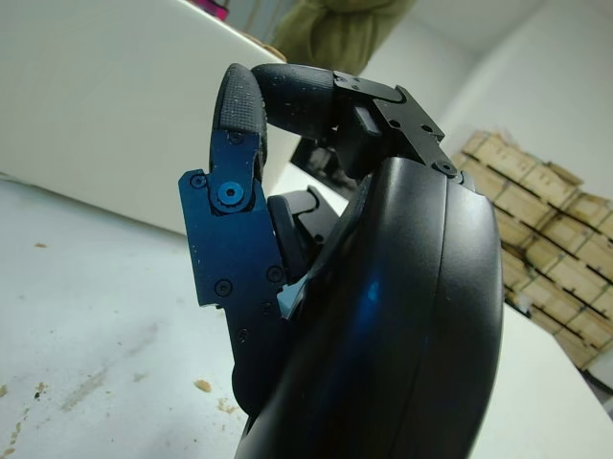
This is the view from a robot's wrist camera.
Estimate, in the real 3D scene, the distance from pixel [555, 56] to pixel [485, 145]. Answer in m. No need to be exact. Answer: 0.8 m
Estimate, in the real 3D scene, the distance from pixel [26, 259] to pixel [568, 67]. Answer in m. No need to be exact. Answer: 3.1 m
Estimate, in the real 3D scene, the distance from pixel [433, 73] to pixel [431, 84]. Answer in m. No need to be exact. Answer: 0.1 m
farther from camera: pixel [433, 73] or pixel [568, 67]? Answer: pixel [433, 73]
